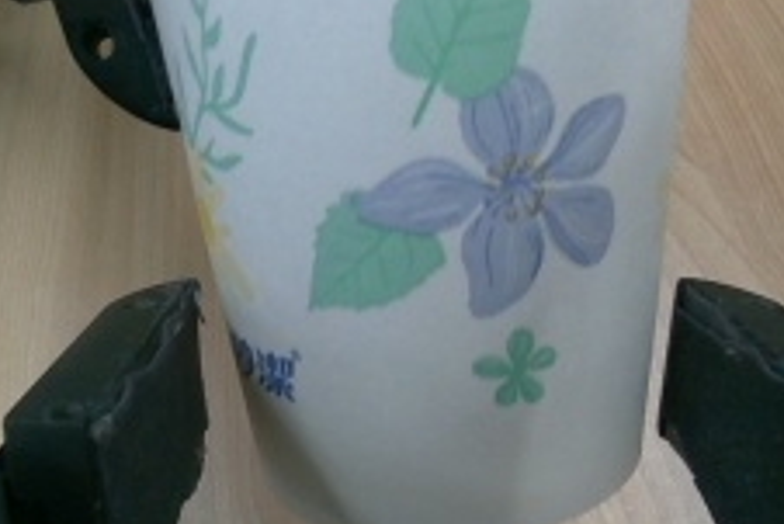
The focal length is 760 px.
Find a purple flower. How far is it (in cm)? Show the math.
Pixel: (529, 206)
Edge pixels: (463, 244), (621, 97)
Apparent span = sqrt((621 - 463)^2 + (244 - 97)^2) = 216 px
Actual span: about 1.9 cm
Depth = focal length * actual span / apparent span = 760 * 1.9 / 216 = 6.7 cm
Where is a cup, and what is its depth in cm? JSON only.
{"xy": [421, 26], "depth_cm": 6.1}
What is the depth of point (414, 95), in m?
0.063
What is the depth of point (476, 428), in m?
0.077
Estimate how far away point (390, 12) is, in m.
0.061
